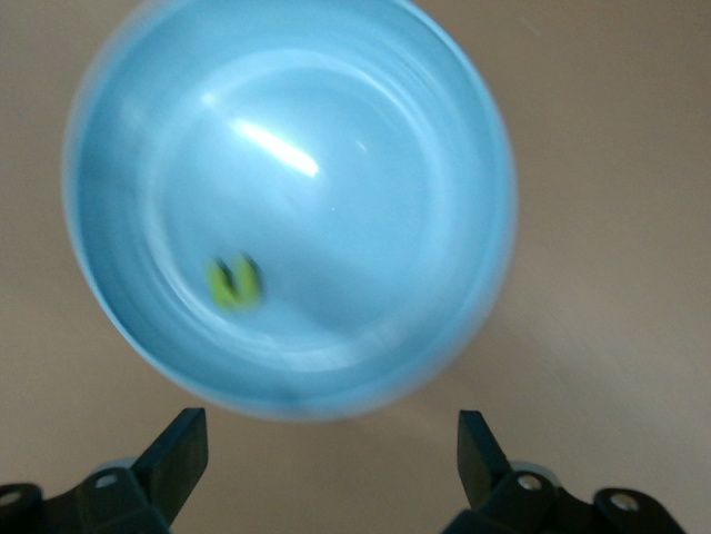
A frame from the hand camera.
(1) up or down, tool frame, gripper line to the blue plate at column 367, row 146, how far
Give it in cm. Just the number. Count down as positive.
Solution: -11.9
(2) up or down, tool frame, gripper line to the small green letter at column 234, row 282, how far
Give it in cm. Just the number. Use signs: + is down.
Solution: -5.2
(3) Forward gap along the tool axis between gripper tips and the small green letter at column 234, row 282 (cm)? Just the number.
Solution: 5.9
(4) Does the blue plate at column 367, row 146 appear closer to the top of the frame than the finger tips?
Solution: yes
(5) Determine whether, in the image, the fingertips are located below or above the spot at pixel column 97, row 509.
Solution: above
